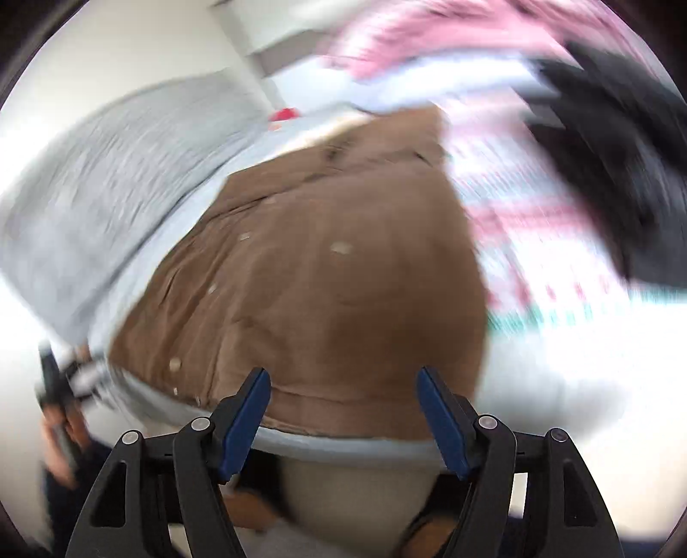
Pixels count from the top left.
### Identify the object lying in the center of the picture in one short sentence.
It is a brown garment with buttons, laid out flat.

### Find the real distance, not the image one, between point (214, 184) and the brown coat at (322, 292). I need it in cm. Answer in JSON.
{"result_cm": 92.6}

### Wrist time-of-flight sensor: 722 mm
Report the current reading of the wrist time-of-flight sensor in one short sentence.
The wrist time-of-flight sensor reads 722 mm.

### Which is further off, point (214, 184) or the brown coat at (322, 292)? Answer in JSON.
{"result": "point (214, 184)"}

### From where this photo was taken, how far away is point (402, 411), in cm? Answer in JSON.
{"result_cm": 15.7}

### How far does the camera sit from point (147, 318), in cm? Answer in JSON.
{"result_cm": 36.2}

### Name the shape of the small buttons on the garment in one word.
Round

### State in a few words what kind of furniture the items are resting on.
What looks like a bed

